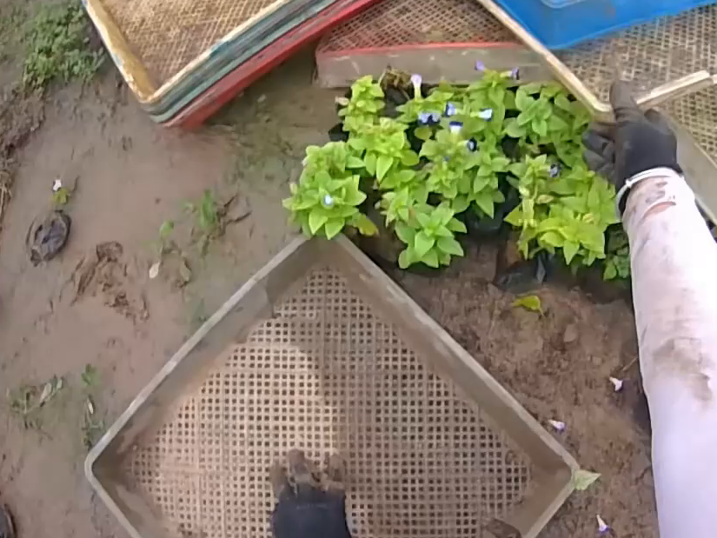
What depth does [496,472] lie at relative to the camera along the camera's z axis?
57.8cm

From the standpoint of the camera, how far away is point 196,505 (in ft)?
1.940

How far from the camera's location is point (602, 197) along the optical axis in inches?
20.05

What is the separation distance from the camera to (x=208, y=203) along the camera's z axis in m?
0.688

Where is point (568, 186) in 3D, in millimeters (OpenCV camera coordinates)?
(222, -95, 544)

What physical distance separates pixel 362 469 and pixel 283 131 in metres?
0.469

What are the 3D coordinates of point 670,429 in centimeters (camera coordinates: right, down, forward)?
(18.0, 9.0, 26.3)

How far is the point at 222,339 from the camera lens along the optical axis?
627 millimetres

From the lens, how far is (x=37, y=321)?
0.704 meters

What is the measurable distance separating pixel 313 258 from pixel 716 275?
0.477m

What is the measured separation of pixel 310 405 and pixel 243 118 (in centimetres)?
41.8

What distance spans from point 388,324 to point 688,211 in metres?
0.379

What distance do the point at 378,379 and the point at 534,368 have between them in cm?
18.9

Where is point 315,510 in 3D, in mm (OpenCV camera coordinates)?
(-52, 245, 515)

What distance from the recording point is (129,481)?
592 mm

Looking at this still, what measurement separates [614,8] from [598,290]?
0.347 meters

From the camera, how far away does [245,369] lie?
0.634 meters

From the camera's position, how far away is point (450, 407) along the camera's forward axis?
60.8 centimetres
